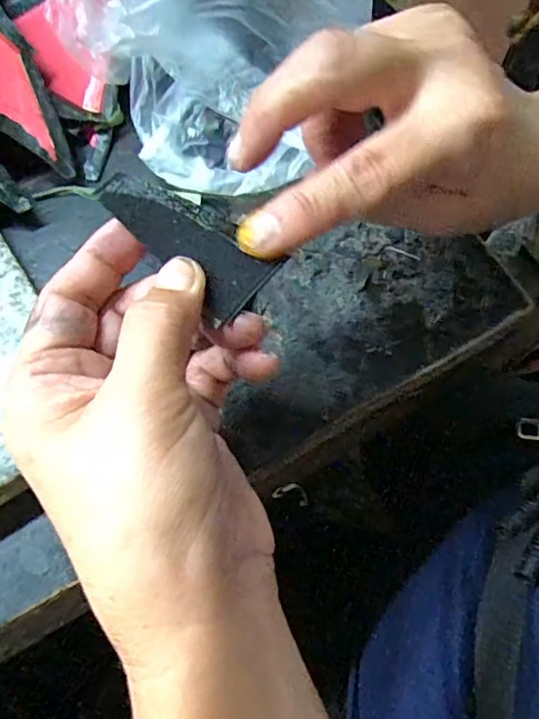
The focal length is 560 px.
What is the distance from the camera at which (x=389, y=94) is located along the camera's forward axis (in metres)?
0.180

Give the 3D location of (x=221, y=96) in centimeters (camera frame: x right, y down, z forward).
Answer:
(-2.4, -13.1, 28.0)

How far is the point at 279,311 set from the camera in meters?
0.266

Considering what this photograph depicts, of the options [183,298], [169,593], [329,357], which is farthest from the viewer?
[329,357]

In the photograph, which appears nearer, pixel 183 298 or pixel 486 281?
pixel 183 298

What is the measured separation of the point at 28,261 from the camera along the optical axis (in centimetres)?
27.7

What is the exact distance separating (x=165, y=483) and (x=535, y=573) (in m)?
0.189

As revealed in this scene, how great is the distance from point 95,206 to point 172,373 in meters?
0.170

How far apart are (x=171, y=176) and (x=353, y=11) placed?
0.400ft

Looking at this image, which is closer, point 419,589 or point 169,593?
point 169,593

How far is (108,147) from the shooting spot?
30.7 centimetres

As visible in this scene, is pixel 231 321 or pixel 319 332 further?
pixel 319 332

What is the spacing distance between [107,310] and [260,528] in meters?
0.088

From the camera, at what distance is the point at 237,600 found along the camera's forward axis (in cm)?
15.4

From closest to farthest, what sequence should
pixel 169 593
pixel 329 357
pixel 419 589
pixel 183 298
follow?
1. pixel 169 593
2. pixel 183 298
3. pixel 329 357
4. pixel 419 589

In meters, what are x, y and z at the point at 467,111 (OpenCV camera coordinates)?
(0.062, -0.078, 0.176)

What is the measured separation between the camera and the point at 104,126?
12.01 inches

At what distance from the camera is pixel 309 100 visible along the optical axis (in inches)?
6.95

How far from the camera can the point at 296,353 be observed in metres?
0.256

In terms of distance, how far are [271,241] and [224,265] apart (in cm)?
1.8

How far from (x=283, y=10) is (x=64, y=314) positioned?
0.608ft

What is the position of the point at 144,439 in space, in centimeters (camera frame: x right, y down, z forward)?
(-3.2, 2.0, 14.5)

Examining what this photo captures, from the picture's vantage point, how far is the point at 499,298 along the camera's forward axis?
0.271 meters
